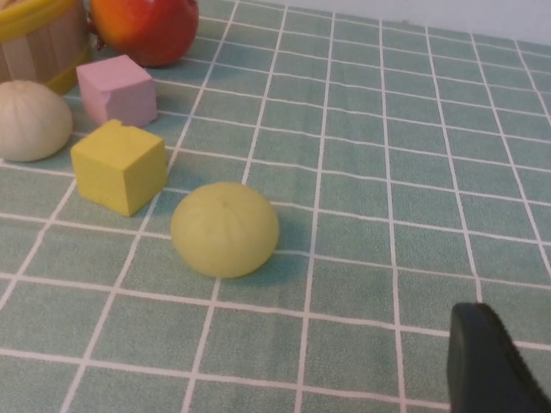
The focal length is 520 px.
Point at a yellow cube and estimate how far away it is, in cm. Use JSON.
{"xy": [118, 155], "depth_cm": 28.2}
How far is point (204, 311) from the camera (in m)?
0.260
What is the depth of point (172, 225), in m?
0.268
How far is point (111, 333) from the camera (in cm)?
24.4
